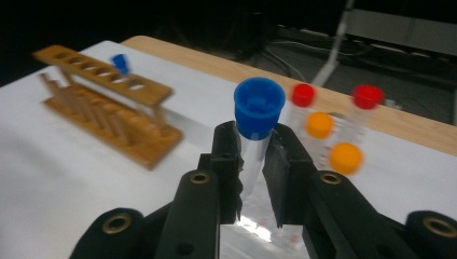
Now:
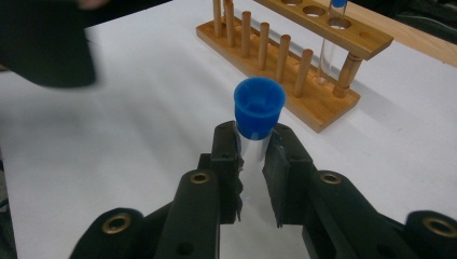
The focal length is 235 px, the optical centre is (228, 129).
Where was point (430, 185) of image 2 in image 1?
hidden
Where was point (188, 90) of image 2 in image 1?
[30, 164]
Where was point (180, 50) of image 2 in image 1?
[26, 126]
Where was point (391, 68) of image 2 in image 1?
[214, 100]
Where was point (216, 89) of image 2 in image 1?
[60, 156]
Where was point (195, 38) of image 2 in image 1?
[43, 111]
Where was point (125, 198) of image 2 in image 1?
out of view
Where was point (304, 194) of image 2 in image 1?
on the gripper
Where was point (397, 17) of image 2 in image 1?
[270, 44]
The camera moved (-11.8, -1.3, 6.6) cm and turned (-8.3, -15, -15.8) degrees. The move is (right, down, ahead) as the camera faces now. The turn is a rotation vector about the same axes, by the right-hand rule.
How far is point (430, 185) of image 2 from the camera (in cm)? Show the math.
Same point in image 1: hidden, so can't triangulate
Estimated depth: about 21.0 cm
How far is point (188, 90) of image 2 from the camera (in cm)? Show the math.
Same point in image 1: (30, 164)
Lens distortion: small
With the camera's turn undone = (30, 164) rotated by (8.3, 15, 15.8) degrees = (119, 88)
Shift in x = 119 - 188 = -69 px
Pixels from centre = 119 - 228 = -109 px
Depth = (focal length * move right - pixels from centre * move ahead) / shift = (235 * (-11.8) - (-109) * 6.6) / (-69) = (-2773 - (-719.4)) / (-69) = -2053.6 / (-69) = 29.8 cm
